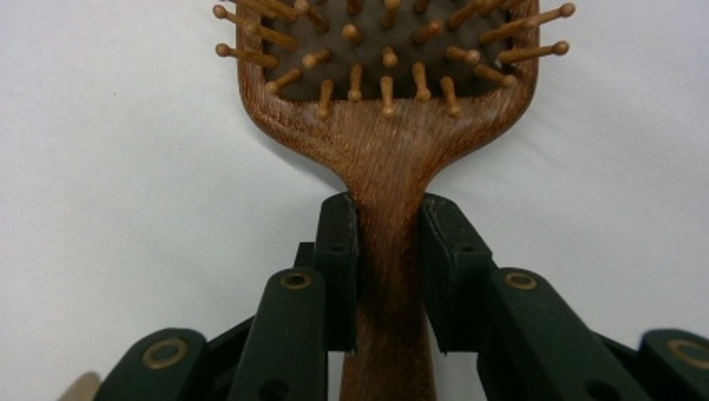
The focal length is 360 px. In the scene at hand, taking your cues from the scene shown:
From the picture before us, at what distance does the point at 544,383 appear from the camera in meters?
0.047

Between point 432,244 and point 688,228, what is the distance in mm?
95

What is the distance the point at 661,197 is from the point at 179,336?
139 mm

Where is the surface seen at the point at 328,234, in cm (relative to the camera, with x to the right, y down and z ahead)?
(-0.5, 0.7, 7.5)

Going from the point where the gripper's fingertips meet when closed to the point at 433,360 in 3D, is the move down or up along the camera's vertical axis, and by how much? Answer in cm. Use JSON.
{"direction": "down", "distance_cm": 3.7}

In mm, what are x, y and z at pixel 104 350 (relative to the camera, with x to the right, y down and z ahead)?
(-77, 46, 111)

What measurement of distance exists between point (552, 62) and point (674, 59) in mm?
39

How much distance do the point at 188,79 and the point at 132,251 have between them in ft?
0.187

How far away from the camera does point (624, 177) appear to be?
11.4 cm

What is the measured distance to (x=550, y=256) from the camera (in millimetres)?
113

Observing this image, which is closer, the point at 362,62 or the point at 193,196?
the point at 362,62

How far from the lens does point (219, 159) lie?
114mm

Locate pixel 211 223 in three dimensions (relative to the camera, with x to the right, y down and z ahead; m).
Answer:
(-0.044, 0.007, 0.113)

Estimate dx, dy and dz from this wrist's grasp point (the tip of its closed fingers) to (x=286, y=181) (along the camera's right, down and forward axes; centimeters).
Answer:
(-3.0, -1.2, 0.2)

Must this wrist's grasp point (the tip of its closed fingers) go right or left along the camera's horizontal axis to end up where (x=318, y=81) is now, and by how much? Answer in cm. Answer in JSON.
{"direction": "left", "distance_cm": 1.7}

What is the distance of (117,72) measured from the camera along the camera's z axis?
0.378ft

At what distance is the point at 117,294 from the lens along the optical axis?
112 mm

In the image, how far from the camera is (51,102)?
115 mm

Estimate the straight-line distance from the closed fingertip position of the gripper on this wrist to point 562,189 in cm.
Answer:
5.8

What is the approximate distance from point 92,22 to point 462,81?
0.385 feet

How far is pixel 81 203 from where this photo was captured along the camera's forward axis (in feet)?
0.371

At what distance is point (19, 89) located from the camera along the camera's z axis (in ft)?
0.376

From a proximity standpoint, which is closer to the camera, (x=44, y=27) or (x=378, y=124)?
(x=378, y=124)

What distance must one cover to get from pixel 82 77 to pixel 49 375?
3.67 inches

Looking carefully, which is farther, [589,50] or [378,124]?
[589,50]
